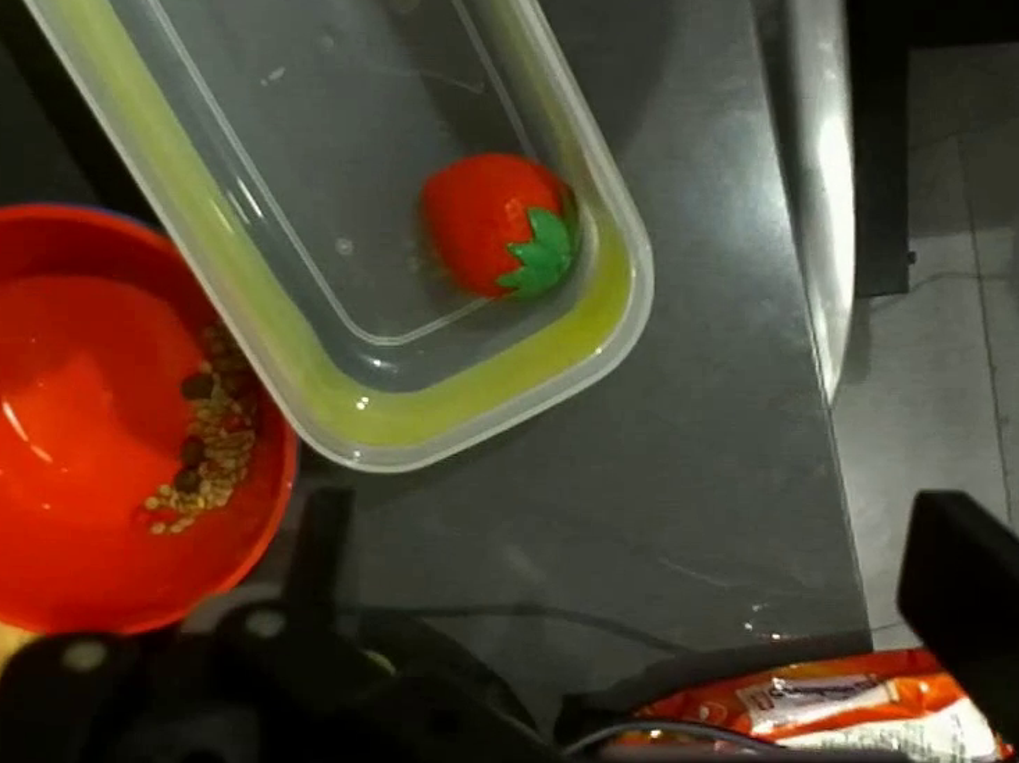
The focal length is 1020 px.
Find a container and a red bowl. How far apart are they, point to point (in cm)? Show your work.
Container: pixel (307, 57), depth ≈ 32.9 cm
Red bowl: pixel (17, 356), depth ≈ 36.0 cm
Difference across the image ≈ 14.3 cm
Depth difference = 36.0 - 32.9 = 3.1 cm
Total distance = √(difference across the image² + depth difference²) = √(14.3² + 3.1²) = 14.6 cm
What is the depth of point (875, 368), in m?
1.233
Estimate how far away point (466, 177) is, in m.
0.312
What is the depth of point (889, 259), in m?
1.102
